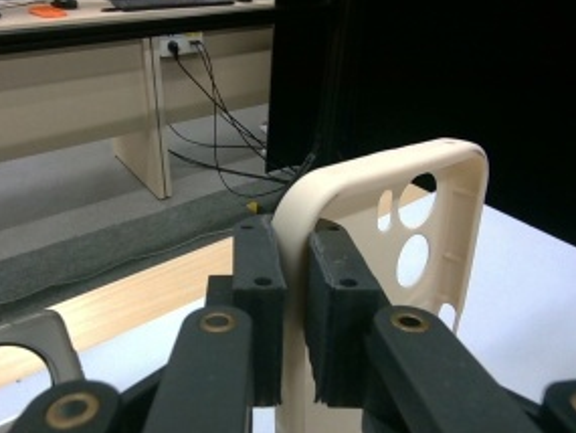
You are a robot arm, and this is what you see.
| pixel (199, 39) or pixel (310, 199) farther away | pixel (199, 39) |
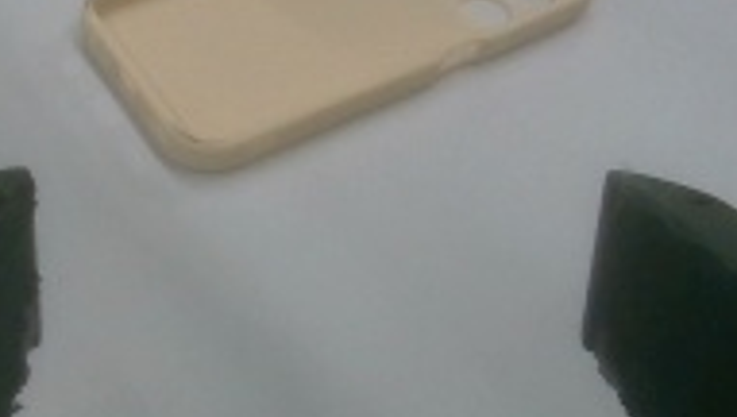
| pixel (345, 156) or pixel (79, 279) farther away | pixel (345, 156) |
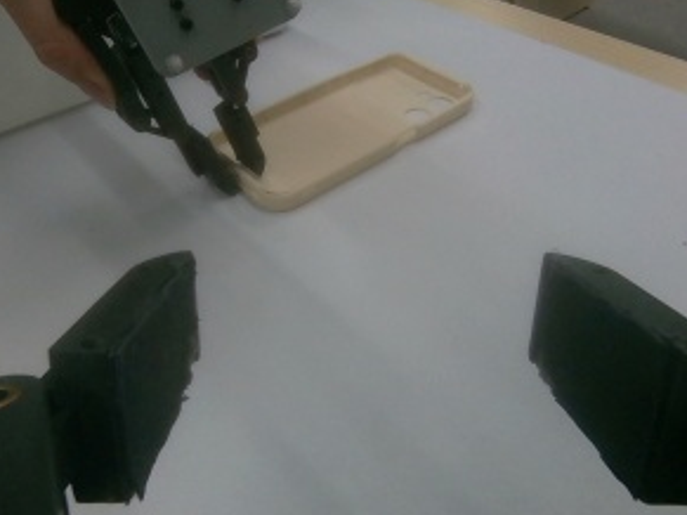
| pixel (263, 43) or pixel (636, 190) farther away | pixel (263, 43) |
